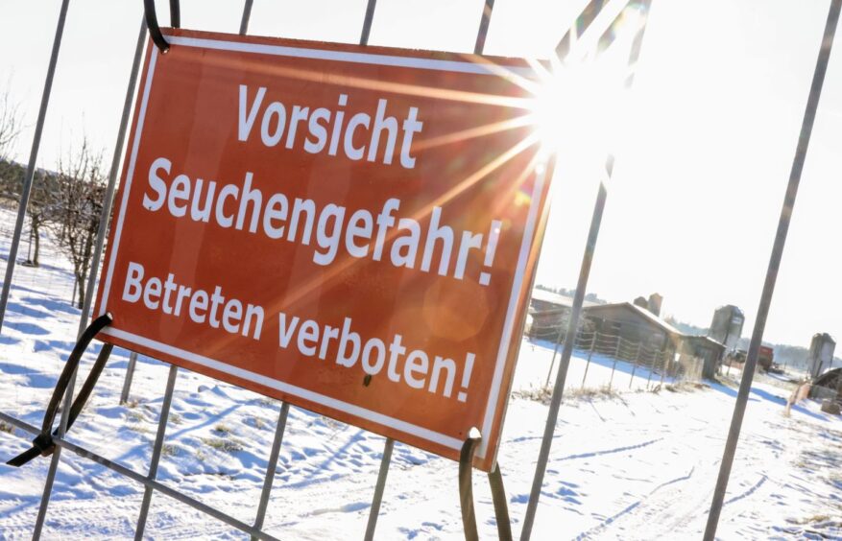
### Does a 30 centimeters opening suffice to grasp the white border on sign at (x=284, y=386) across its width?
No.

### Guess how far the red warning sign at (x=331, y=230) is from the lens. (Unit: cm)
56.0 centimeters.

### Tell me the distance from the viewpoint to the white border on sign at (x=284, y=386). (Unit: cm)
56.5 centimeters.

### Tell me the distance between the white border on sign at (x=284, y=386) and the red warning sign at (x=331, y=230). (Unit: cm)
12.2 centimeters.

